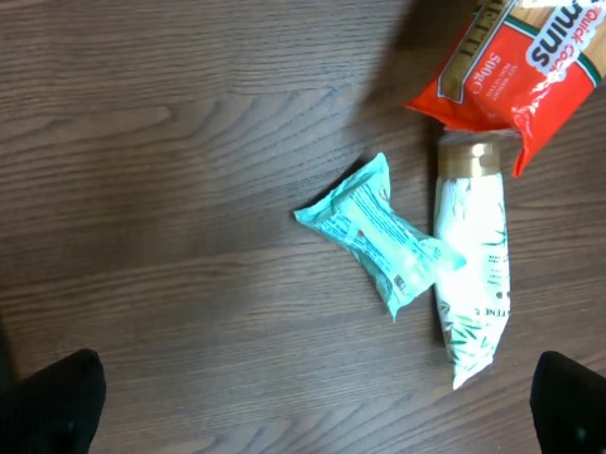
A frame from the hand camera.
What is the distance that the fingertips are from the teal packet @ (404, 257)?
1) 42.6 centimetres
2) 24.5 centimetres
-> 2
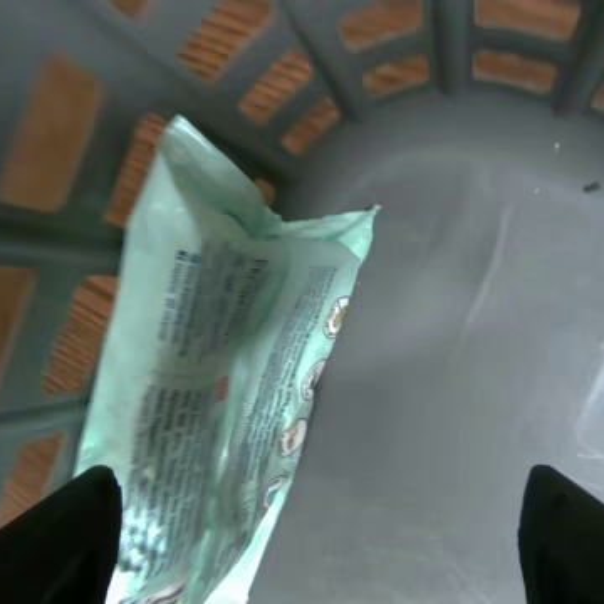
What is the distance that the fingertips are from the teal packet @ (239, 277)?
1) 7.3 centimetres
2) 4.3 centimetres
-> 2
